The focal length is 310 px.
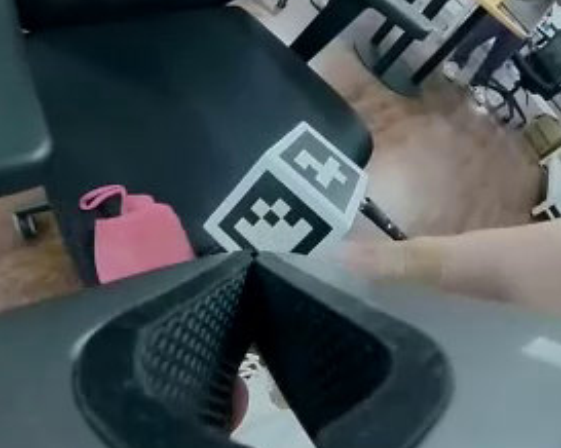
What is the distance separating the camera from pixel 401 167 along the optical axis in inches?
56.02

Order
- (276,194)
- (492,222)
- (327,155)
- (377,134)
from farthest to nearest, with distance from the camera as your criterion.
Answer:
(492,222) → (377,134) → (327,155) → (276,194)

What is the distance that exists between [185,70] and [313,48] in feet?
0.89

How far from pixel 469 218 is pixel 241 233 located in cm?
164.9

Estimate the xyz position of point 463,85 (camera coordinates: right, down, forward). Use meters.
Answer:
(1.609, -1.069, 2.316)

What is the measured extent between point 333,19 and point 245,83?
214mm

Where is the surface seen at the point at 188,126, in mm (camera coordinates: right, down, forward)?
(-122, -125, 385)

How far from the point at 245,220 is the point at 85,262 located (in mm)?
188

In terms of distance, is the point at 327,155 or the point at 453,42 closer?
the point at 327,155

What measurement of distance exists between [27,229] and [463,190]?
1.87 meters

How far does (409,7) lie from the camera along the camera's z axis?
15.89 inches

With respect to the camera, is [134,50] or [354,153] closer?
[134,50]

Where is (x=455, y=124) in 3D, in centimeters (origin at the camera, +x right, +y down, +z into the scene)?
(118.6, -59.1, 190.1)

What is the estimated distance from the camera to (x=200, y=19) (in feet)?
1.56

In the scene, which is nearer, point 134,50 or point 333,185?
point 333,185

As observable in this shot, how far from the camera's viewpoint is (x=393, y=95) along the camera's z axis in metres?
1.67

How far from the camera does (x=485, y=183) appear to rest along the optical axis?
1762 millimetres

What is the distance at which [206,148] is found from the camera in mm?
386

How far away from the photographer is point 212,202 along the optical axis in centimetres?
36.6

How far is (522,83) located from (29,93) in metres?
3.47

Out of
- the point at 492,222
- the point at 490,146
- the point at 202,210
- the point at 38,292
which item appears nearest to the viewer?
the point at 202,210

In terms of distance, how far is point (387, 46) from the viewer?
185.5 centimetres

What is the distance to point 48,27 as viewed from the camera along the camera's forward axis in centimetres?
32.9
